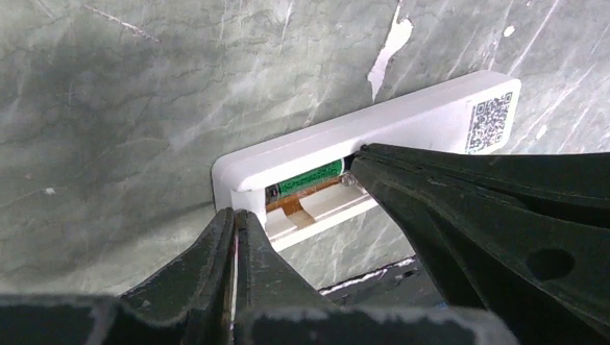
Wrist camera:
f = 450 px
(1) Along the viewing direction, how far away is point column 440, row 217 (cm)? Reply in plain English.
Solution: Around 13.7 centimeters.
(2) Along the viewing direction, how far away is point column 219, row 161 (cm)? Reply in plain English.
Solution: Around 15.2 centimeters.
(3) Along the viewing direction, how far away is point column 299, row 116 (cm)? Reply in plain English.
Solution: Around 16.7 centimeters.
(4) Along the viewing direction, how far away is point column 49, row 17 (cm)? Reply in plain English.
Solution: Around 10.1 centimeters.
(5) Along the viewing direction, how far away is point column 533, row 235 (cm)? Reply in plain English.
Solution: Around 10.5 centimeters.
(6) Along the viewing direction, how far away is point column 592, row 230 (cm)? Reply in plain English.
Solution: Around 9.9 centimeters.
(7) I want to know how far point column 55, row 67 is from the camera. (Unit: cm) Reply in plain English.
Solution: 10.6 centimeters.
(8) What is the distance between point column 533, row 235 and point column 592, row 230, measured point to point (cm)? Reply in plain English.
Solution: About 1.1 centimeters.
